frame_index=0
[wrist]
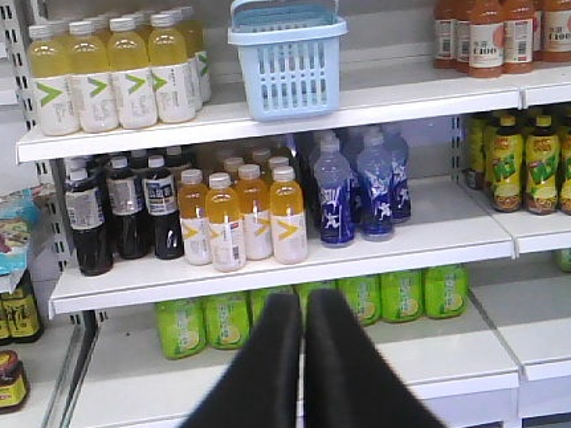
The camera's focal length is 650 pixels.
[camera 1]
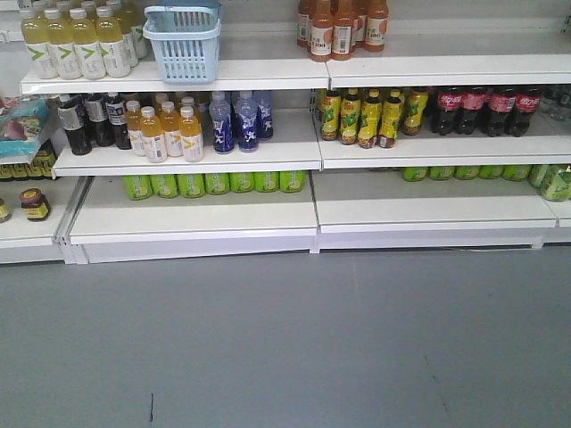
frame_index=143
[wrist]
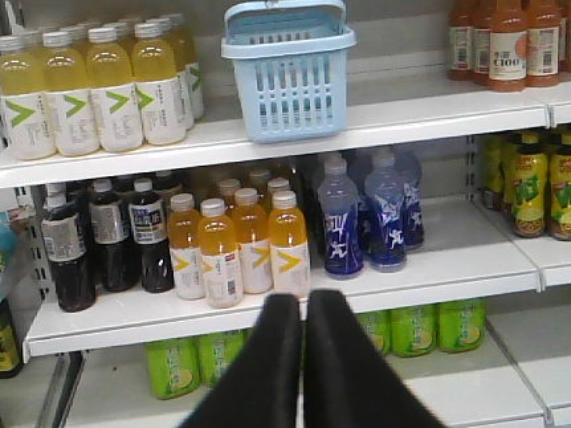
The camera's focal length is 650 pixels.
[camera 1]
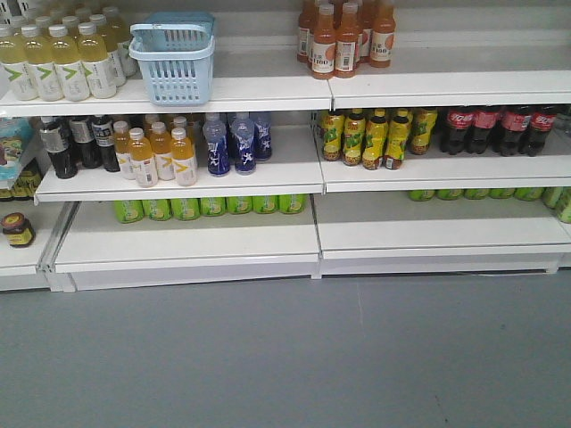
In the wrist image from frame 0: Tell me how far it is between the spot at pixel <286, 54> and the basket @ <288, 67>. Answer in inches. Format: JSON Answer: {"value_in": 0.8}
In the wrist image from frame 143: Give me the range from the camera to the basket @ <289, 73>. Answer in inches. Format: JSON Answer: {"value_in": 33.7}
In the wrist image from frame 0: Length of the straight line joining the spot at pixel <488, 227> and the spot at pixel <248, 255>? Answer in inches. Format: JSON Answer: {"value_in": 18.4}
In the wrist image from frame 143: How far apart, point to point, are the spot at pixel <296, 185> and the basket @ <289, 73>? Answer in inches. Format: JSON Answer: {"value_in": 9.9}
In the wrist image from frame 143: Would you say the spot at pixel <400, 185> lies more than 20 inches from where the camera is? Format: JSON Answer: {"value": true}
